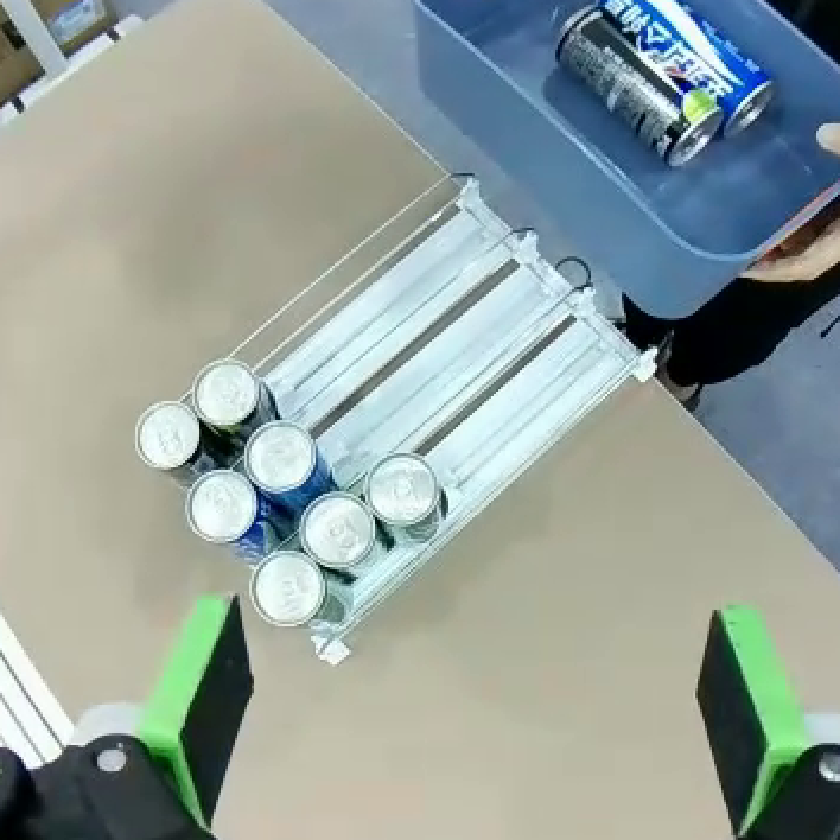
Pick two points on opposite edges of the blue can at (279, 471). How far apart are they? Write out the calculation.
Real span ≈ 5.0 cm
Edge pixels: (257, 488), (314, 446)
Span in the image = √((314 − 257)² + (488 − 446)²) = 71 px
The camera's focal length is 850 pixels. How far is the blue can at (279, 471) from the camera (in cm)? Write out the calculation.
Distance from the camera = focal length × real span / span in the image = 850 × 5.0 / 71 = 59.9 cm
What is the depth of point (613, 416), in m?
0.740
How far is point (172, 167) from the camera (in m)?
0.826
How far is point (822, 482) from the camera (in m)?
1.668
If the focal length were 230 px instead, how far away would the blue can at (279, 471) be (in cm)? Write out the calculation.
Distance from the camera = focal length × real span / span in the image = 230 × 5.0 / 71 = 16.2 cm
